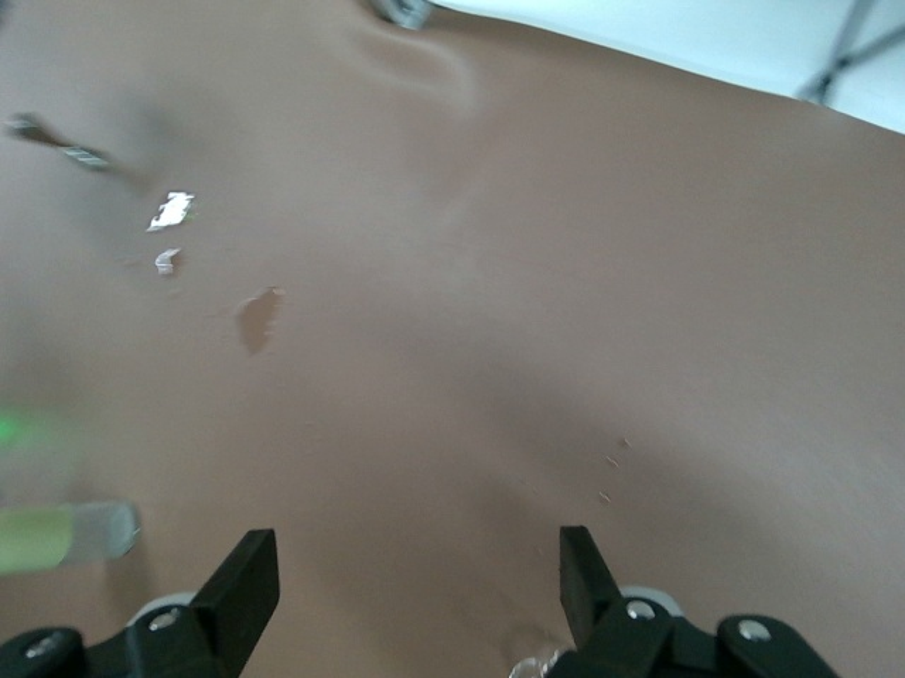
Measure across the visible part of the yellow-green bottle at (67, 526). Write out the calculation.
True size ≈ 7.0 cm
Edges: (66, 505), (71, 564)
Size in the image = √((71 - 66)² + (564 - 505)²) = 59 px
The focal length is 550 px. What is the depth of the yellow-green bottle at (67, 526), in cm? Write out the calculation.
Depth = focal length · true size / size in the image = 550 · 7.0 / 59 = 65.3 cm
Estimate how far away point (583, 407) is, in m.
0.485
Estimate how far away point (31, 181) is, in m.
1.047
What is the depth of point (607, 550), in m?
0.452
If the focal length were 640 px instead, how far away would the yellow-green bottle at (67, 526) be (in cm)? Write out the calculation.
Depth = focal length · true size / size in the image = 640 · 7.0 / 59 = 75.9 cm
